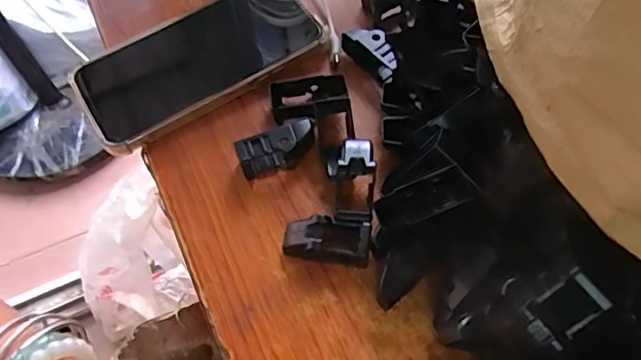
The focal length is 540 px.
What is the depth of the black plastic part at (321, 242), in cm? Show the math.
Edges: (285, 229), (370, 241)
Actual size ≈ 4.9 cm
Size in pixels = sqrt((370 - 285)^2 + (241 - 229)^2) = 86 px
Distance from the camera = focal length * actual size / size in pixels = 540 * 4.9 / 86 = 30.8 cm
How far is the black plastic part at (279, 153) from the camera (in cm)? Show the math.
Edges: (239, 162), (314, 136)
Actual size ≈ 5.0 cm
Size in pixels = sqrt((314 - 239)^2 + (162 - 136)^2) = 79 px
Distance from the camera = focal length * actual size / size in pixels = 540 * 5.0 / 79 = 34.2 cm
